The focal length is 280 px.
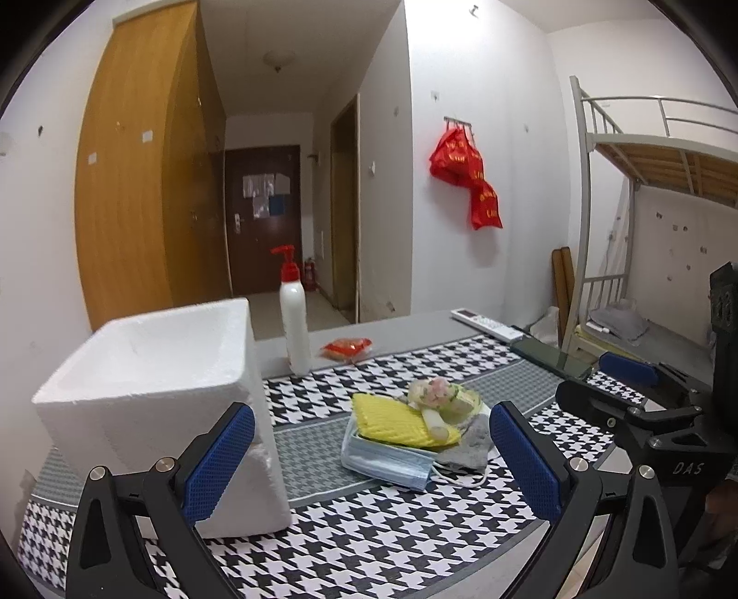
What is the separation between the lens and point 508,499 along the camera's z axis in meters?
0.210

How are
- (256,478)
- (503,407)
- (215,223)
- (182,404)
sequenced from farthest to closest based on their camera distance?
1. (215,223)
2. (256,478)
3. (182,404)
4. (503,407)

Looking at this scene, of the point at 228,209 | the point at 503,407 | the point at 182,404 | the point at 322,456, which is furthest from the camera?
the point at 228,209

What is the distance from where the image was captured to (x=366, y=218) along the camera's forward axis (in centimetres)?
197.9

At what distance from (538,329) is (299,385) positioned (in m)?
1.950

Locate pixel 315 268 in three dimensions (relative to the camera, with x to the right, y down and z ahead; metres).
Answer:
(-0.756, -0.709, 3.773)

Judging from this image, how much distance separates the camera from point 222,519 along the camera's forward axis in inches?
6.48

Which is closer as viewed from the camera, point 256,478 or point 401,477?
point 256,478

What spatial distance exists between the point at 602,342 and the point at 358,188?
1.955m

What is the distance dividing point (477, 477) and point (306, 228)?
3.874 meters

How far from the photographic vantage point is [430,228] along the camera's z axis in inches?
57.15

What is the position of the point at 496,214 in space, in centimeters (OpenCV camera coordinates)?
(73.6, -62.4, 147.5)

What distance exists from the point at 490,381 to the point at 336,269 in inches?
104.26

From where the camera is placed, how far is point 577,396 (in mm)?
115

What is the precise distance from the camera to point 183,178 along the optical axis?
1.313 meters

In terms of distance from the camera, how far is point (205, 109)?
157.9cm

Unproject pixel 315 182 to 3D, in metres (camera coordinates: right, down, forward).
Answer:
(-0.727, -1.792, 3.323)

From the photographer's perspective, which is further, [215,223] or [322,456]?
[215,223]

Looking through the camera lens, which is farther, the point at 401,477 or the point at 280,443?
the point at 280,443

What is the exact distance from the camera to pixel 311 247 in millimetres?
3833

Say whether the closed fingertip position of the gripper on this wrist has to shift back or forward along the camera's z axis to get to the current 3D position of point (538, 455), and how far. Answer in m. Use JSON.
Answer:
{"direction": "back", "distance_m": 0.060}

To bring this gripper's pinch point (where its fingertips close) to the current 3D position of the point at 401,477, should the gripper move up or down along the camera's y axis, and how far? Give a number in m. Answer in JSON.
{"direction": "down", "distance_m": 0.110}

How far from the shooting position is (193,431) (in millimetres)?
135

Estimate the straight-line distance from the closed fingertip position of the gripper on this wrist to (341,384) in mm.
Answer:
296

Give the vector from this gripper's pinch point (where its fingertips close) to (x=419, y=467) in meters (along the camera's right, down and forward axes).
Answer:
(0.045, 0.104, 0.110)

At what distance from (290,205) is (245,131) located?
1.297 m

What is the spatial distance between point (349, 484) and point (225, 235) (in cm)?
384.1
